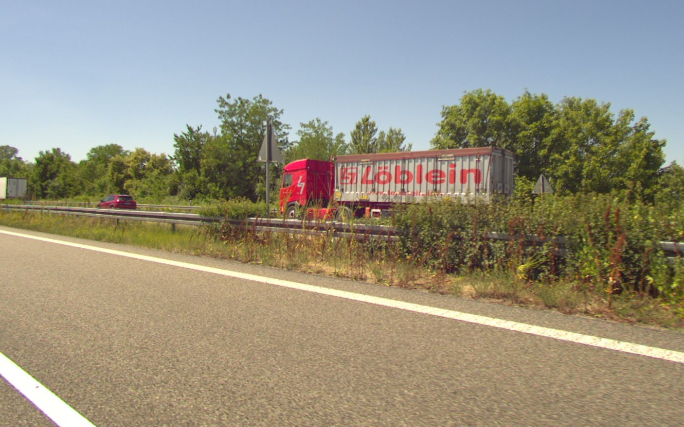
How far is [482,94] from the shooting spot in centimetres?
3456

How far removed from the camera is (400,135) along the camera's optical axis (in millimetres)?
52637

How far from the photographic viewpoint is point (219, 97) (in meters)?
53.2

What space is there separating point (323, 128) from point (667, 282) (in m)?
41.1

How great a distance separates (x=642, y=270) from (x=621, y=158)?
2573 cm

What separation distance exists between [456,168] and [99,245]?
574 inches

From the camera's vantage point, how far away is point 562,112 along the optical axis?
30.3m

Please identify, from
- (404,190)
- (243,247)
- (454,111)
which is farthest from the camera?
(454,111)

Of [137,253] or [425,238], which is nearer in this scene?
[425,238]

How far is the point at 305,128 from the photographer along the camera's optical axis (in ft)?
148

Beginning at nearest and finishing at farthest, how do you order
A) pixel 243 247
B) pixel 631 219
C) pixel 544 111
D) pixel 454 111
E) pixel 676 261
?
pixel 676 261, pixel 631 219, pixel 243 247, pixel 544 111, pixel 454 111

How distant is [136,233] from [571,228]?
11.8 meters

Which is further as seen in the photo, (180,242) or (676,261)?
(180,242)

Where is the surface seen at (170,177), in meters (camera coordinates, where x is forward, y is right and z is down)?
(60.23, -21.30, -4.36)

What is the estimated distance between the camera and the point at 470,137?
1292 inches

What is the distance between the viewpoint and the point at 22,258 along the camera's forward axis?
1105 centimetres

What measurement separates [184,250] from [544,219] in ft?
27.9

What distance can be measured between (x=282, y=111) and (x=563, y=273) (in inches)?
1971

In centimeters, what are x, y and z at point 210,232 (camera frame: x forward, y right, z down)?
(1323, -356, 49)

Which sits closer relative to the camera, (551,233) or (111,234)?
(551,233)

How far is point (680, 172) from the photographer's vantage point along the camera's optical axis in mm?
26529

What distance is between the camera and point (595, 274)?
6.69 m

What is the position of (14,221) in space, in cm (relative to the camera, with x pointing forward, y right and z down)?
(2172, -1457, 34)
